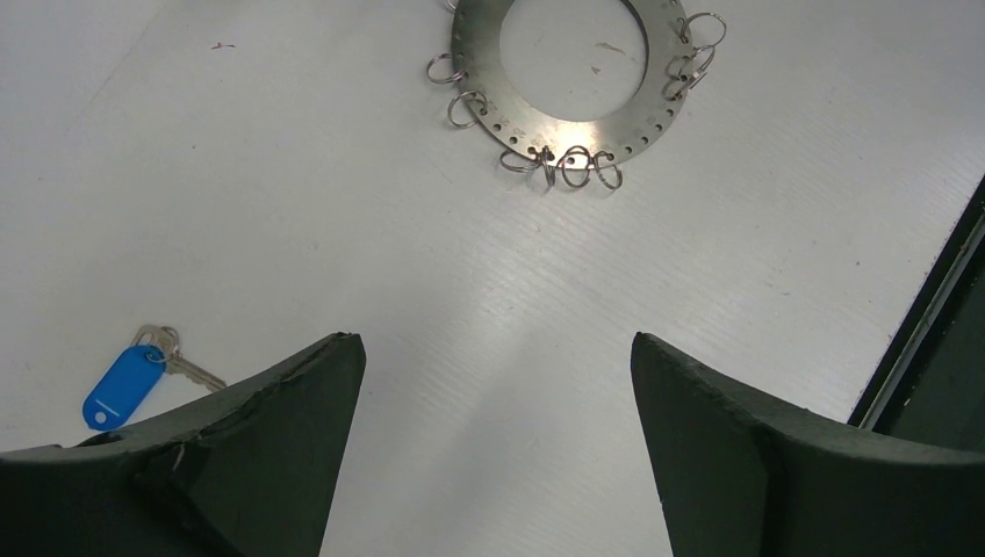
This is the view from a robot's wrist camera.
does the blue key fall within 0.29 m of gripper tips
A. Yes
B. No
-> A.
